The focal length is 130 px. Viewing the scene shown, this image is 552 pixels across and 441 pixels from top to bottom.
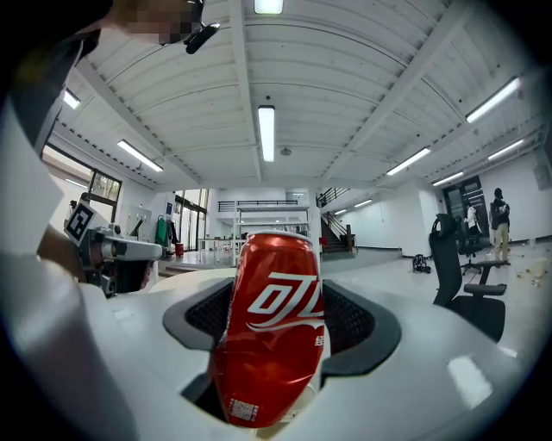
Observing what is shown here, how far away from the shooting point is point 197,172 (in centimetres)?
321.3

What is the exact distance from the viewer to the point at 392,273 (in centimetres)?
242.3

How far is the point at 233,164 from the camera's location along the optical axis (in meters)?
3.05

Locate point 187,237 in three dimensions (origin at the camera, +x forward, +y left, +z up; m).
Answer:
(5.800, 4.704, -1.001)

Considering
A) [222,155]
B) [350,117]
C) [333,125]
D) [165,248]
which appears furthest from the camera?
[165,248]

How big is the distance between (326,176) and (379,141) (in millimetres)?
1677

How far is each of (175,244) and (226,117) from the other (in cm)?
528.5

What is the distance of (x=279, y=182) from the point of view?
3811mm

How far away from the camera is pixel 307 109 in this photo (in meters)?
1.59

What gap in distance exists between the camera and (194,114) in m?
1.45

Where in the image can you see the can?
(272, 327)

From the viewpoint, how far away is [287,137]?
2206 mm

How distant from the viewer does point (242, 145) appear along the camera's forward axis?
2288 mm

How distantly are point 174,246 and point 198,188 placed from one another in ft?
9.88

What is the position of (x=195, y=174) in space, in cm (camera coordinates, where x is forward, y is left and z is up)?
(330.7, 246.2, 126.5)

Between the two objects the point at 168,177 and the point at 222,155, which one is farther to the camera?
the point at 168,177

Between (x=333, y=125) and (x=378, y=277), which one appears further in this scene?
(x=378, y=277)

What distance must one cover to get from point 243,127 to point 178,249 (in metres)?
5.38
